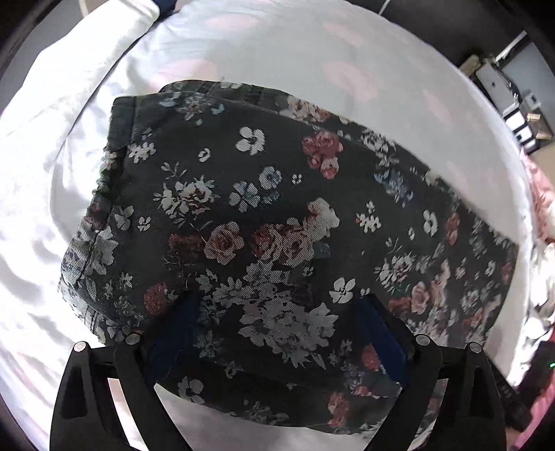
Input: If I'm looking through this camera, how far away is the dark floral garment at <277, 173>? Measure in inches. Reply in plain English.
Output: About 4.5 inches from the camera.
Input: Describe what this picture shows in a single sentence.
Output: A folded piece of dark fabric with a red and grey floral print lies on a whitish cloth surface, with black gripper fingers reaching in from the bottom.
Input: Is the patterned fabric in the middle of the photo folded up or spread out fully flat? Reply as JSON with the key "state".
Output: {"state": "folded"}
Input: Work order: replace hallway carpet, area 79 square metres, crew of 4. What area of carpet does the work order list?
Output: 79 square metres
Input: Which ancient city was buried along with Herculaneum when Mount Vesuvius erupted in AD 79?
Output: Pompeii
Input: How far from the camera would you say the surface at <271, 297> is? Measure in inches. Reply in plain English.
Output: That's 4.2 inches.
Input: Would you say the surface at <122, 174> is behind the surface at <393, 96>, depth-wise, from the camera's view?
Output: No.
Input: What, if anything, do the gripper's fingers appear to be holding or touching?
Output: The black fingers are over the dark floral fabric and appear to be at or touching it, without clearly gripping it.
Input: How far does the camera sit from the surface at <261, 264>? Measure in inches. Reply in plain English.
Output: Looks like 4.2 inches.
